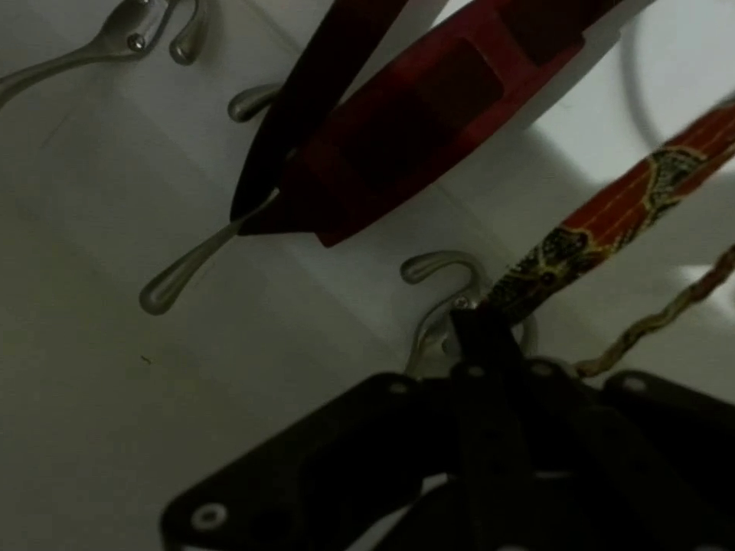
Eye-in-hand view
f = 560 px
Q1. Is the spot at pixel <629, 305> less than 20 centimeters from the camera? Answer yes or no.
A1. no

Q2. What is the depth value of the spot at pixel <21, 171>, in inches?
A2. The spot at pixel <21, 171> sits about 9.9 inches away.

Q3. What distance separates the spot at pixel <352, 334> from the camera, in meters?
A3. It's 0.252 meters away.

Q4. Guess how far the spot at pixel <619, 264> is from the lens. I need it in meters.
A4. The depth is 0.251 meters.

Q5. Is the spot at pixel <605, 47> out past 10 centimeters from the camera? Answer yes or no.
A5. yes

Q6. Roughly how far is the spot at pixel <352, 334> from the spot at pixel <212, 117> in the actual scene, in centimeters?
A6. That's roughly 11.2 centimeters.

